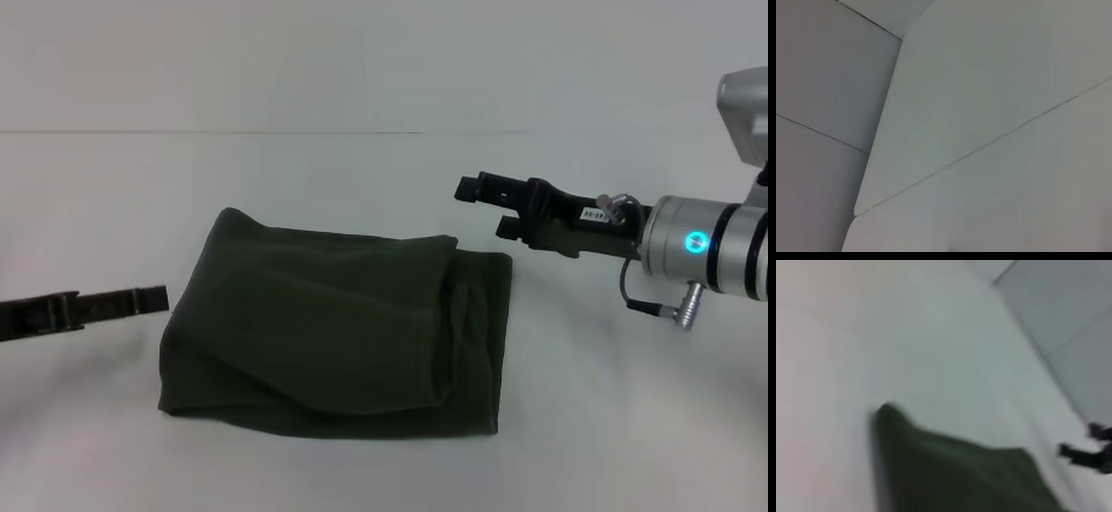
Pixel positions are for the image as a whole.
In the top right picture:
How far does pixel 986,153 lie from the point of view of this shot? (in cm) Answer in a sentence. It's 45.1 cm away.
What's the depth to pixel 876,35? (in cm) Tell me briefly. About 107.2 cm.
Between pixel 867,58 and pixel 982,224, which is further from where the shot was taken? Tell me briefly. Pixel 867,58.
Tell me how far into the scene pixel 972,207 sits, measured from the camera. (in cm) Answer in a sentence. Pixel 972,207 sits about 42.4 cm away.
